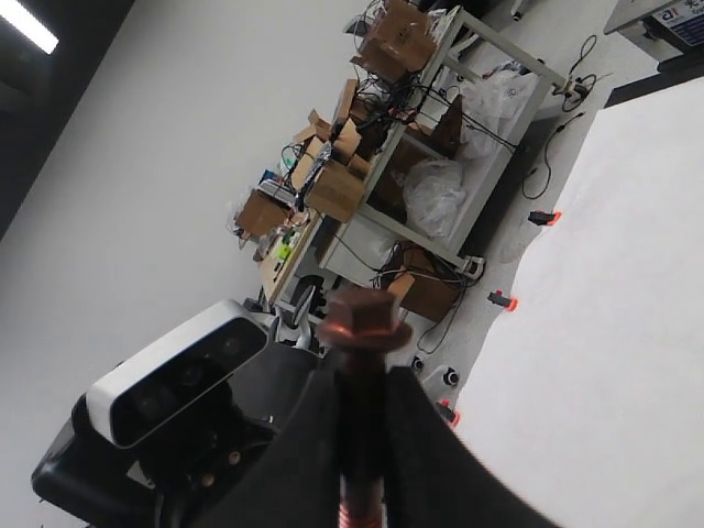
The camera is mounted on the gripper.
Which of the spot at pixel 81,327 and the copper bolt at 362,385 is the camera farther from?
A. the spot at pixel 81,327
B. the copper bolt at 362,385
A. the spot at pixel 81,327
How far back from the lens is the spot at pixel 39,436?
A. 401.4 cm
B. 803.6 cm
A. 401.4 cm
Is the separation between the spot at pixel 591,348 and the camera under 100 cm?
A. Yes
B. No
A. Yes
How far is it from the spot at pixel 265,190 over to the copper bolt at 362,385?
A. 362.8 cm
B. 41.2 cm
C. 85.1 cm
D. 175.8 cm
A. 362.8 cm
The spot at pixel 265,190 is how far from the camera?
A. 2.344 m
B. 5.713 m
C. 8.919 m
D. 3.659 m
D. 3.659 m
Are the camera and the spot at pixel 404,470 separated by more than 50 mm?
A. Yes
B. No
A. Yes
